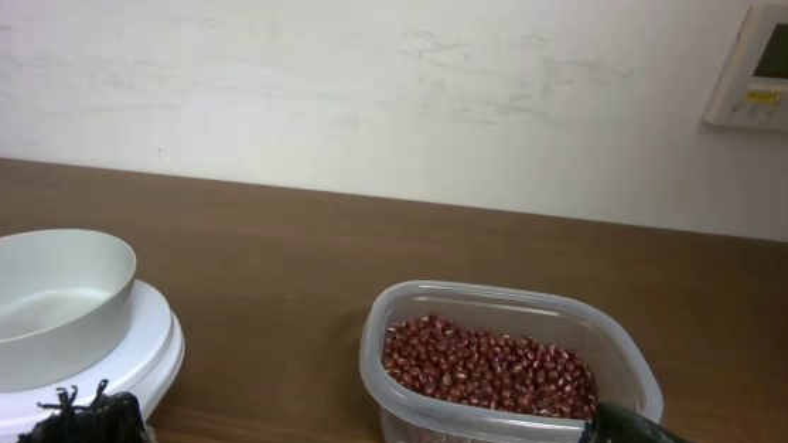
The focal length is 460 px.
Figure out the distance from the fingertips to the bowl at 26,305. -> ~0.318 meters
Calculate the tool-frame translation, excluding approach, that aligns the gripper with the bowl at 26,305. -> left by 0.235 meters and down by 0.090 meters
